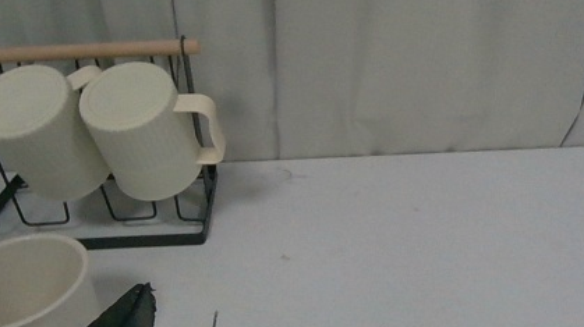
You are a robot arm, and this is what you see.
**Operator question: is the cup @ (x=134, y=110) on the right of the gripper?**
nope

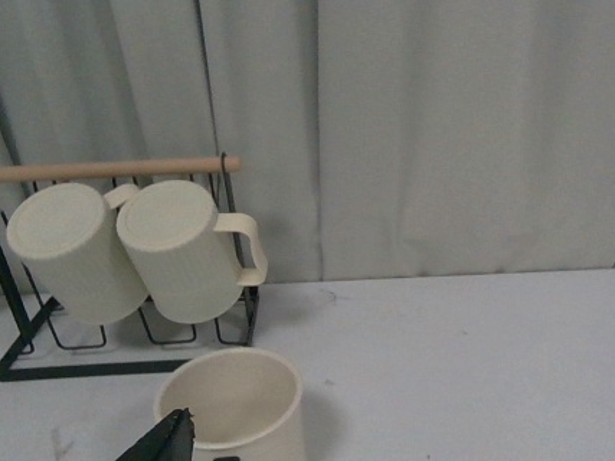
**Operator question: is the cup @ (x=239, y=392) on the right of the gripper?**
nope

